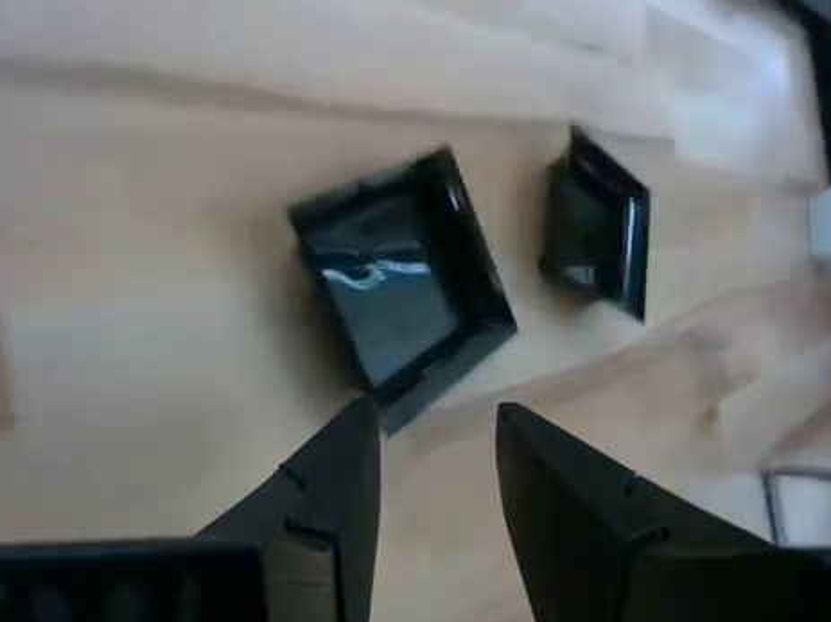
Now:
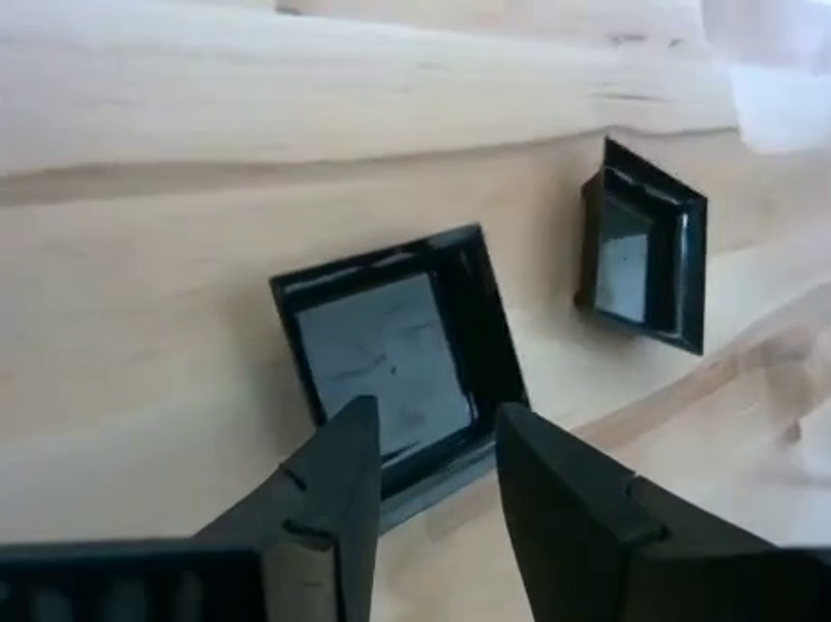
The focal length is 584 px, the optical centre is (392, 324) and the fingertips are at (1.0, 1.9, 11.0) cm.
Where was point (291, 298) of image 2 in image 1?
[306, 221]
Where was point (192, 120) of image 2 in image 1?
[225, 46]
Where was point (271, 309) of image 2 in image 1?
[284, 224]
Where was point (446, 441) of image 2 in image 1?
[430, 352]
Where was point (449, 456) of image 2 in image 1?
[433, 363]
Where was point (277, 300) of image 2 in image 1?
[293, 219]
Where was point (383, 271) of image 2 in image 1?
[378, 192]
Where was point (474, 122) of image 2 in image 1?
[463, 95]
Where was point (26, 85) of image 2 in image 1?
out of view
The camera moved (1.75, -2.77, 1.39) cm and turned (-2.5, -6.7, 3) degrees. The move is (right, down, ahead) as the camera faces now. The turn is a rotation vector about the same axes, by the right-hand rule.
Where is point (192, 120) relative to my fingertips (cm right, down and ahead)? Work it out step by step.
Same point in image 1: (225, 46)
Lens distortion: small
Without the rotation = (225, 46) rotated by (2.5, 6.7, -3) degrees = (279, 30)
Disparity in y = 30 - 120 = -90 px
Pixels from centre = 30 - 324 = -294 px
Depth = (focal length * move down - pixels from centre * move ahead) / disparity = (584 * (-2.77) - (-294) * 1.39) / (-90) = (-1617.68 - (-408.66)) / (-90) = -1209.02 / (-90) = 13.4 cm
Right of the camera = (x - centre x) * depth / focal length = (192 - 392) * 13.4 / 584 = -4.6 cm
Down from the camera = (y - centre y) * depth / focal length = (120 - 324) * 13.4 / 584 = -4.7 cm
From the fingertips = (right, down, depth) - fingertips = (-4.6, -4.7, 13.4) - (1.0, 1.9, 11.0) = (-5.6, -6.6, 2.4) cm
Between the fingers? no
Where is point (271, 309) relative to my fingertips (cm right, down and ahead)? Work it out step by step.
Same point in image 1: (284, 224)
Lens distortion: small
Without the rotation = (284, 224) rotated by (2.5, 6.7, -3) degrees = (347, 203)
Disparity in y = 203 - 309 = -106 px
Pixels from centre = 203 - 324 = -121 px
Depth = (focal length * move down - pixels from centre * move ahead) / disparity = (584 * (-2.77) - (-121) * 1.39) / (-106) = (-1617.68 - (-168.19)) / (-106) = -1449.49 / (-106) = 13.7 cm
Right of the camera = (x - centre x) * depth / focal length = (271 - 392) * 13.7 / 584 = -2.8 cm
Down from the camera = (y - centre y) * depth / focal length = (309 - 324) * 13.7 / 584 = -0.4 cm
From the fingertips = (right, down, depth) - fingertips = (-2.8, -0.4, 13.7) - (1.0, 1.9, 11.0) = (-3.8, -2.3, 2.7) cm
Between the fingers? no
